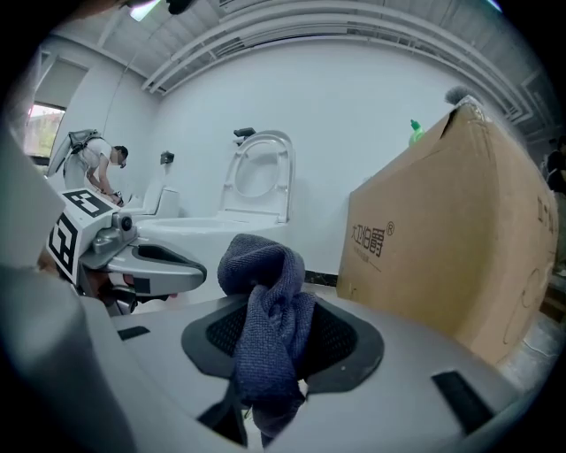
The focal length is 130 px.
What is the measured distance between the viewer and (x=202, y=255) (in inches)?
8.46

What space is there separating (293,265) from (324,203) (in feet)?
2.647

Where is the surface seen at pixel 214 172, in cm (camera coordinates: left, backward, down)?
(59.7, -101.7, -45.8)

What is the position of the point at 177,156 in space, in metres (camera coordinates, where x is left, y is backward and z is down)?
(1.193, -1.145, -0.785)

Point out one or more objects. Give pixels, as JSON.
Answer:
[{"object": "person", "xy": [93, 158]}]

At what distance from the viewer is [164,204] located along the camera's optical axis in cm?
86.7

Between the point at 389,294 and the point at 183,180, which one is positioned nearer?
the point at 389,294

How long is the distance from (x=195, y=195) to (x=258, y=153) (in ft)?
2.592

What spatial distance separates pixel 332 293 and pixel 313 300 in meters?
0.838

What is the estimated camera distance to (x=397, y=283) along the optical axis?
204 mm

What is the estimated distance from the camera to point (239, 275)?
0.097 meters

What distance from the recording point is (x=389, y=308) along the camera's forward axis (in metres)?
0.207

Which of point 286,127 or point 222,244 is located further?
point 286,127

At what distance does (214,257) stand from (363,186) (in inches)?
23.05

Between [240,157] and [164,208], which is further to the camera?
[164,208]

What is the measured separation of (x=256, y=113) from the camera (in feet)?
2.921

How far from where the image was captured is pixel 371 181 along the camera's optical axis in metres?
0.407

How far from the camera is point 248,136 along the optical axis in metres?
0.857
